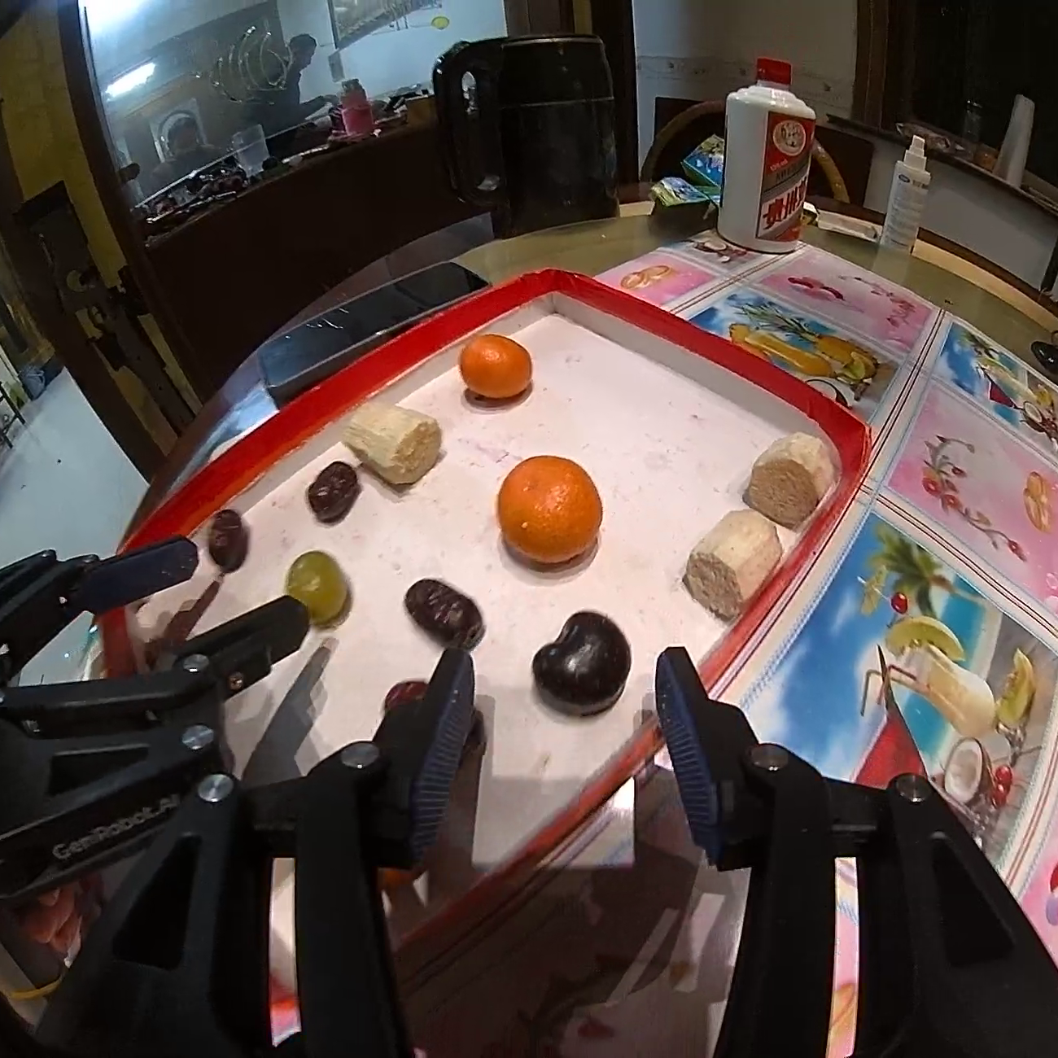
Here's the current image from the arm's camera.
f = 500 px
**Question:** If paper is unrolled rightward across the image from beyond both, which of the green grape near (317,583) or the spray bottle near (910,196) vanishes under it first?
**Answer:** the green grape

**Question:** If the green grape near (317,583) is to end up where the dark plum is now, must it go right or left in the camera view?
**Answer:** right

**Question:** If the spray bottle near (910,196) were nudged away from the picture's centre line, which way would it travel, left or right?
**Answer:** right

